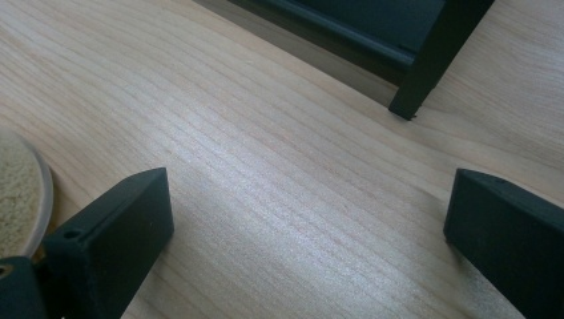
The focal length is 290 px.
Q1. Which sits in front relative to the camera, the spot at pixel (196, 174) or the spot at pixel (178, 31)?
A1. spot at pixel (196, 174)

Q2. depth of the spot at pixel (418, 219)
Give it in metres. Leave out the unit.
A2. 0.115

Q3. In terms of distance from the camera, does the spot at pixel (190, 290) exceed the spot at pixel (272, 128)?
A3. no

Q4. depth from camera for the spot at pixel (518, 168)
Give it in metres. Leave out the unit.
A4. 0.125

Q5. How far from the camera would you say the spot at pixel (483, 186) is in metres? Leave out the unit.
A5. 0.076

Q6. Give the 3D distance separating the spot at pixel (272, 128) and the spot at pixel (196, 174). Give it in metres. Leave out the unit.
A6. 0.040

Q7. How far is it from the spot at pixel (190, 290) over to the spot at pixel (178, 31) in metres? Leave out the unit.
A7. 0.142

